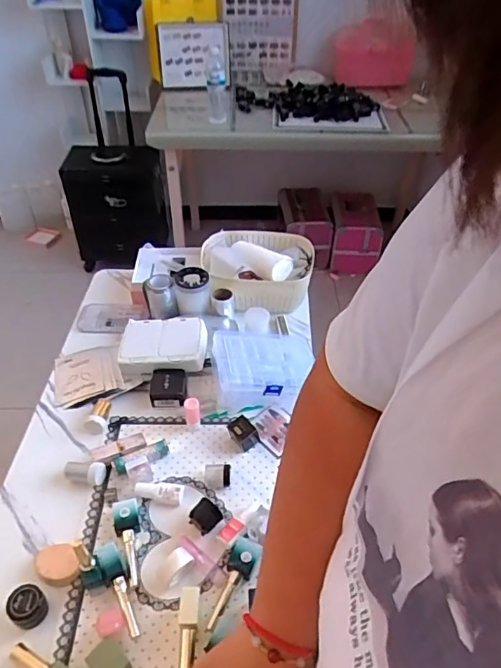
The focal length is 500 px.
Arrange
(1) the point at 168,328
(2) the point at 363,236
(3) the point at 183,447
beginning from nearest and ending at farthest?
(3) the point at 183,447 < (1) the point at 168,328 < (2) the point at 363,236

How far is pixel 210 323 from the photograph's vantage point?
90.8 cm

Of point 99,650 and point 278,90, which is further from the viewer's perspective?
point 278,90

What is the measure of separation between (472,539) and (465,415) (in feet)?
0.175

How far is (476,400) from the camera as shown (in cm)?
23.0

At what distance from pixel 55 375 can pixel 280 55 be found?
1.704 m

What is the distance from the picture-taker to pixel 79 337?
91.8 centimetres

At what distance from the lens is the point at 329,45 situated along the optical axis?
200.4cm

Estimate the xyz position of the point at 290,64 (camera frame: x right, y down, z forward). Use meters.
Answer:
(0.156, -1.059, 1.975)

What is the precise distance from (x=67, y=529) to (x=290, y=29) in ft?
6.398

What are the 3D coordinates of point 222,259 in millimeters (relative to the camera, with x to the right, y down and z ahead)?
(-53, -139, 938)

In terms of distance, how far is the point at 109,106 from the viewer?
221.6cm

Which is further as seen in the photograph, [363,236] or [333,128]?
[363,236]

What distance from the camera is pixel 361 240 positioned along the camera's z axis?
7.176 ft

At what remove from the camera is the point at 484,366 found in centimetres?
23.2

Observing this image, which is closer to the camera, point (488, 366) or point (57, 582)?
point (488, 366)

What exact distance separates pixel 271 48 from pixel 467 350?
2070 mm

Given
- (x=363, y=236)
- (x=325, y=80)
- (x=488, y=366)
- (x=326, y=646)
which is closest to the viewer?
(x=488, y=366)

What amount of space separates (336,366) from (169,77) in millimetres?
1814

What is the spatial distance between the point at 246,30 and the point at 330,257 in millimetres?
942

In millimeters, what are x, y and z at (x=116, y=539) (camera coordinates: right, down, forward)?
(-170, 262, 641)

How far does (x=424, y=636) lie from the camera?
0.806 feet

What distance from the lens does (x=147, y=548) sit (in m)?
0.641
